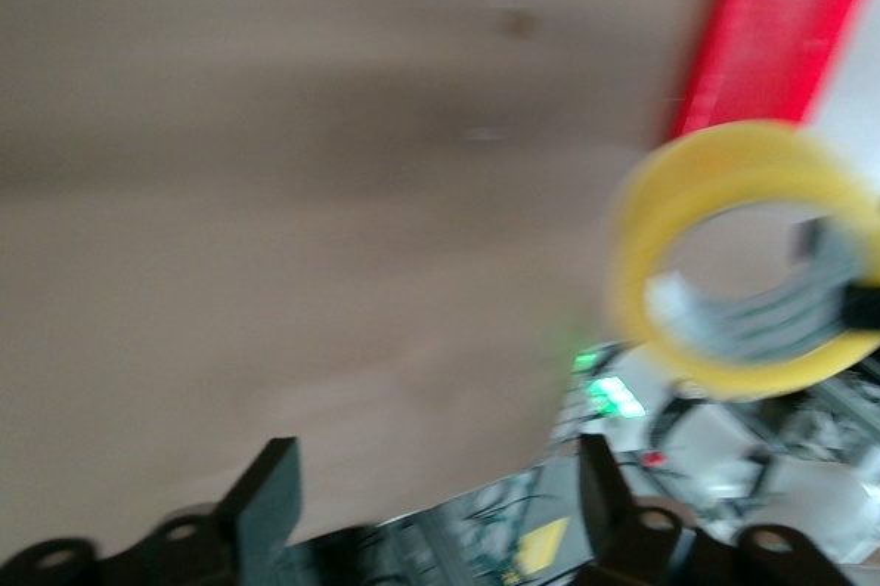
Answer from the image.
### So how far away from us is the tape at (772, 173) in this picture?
32.6 cm

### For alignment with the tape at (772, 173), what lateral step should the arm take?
right: 17.9 cm

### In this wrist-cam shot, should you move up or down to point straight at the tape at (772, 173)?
up

